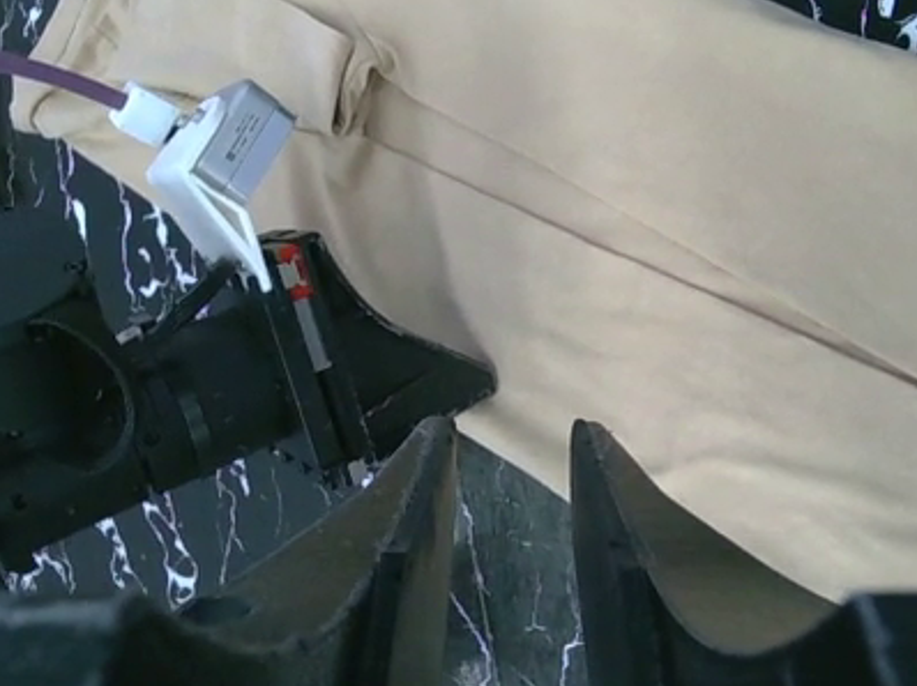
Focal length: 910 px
The gripper tips — how far from the tan shirt at pixel (x=696, y=222) (mm)? No need to be exact. Digits only.
250
